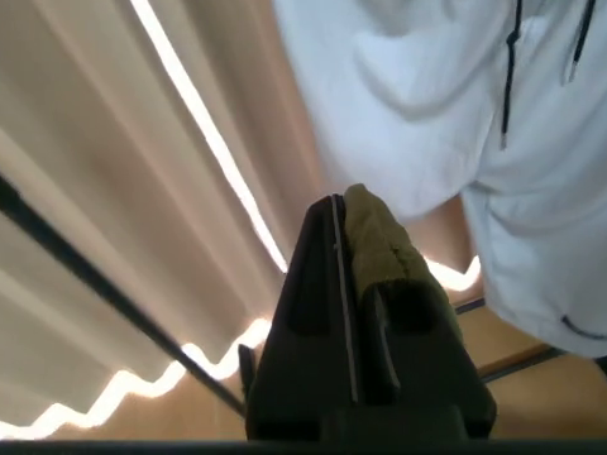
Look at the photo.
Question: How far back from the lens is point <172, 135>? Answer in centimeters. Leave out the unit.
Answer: 56.2

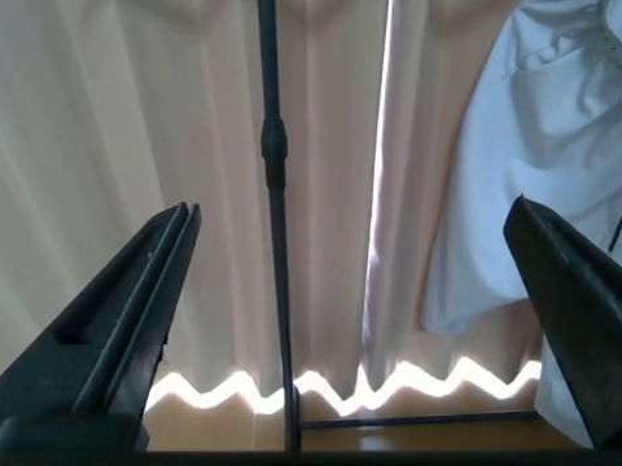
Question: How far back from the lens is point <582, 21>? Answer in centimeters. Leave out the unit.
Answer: 50.6

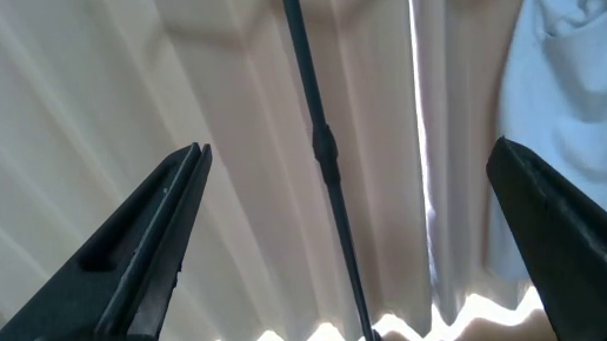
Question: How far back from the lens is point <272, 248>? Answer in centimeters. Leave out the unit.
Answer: 89.8

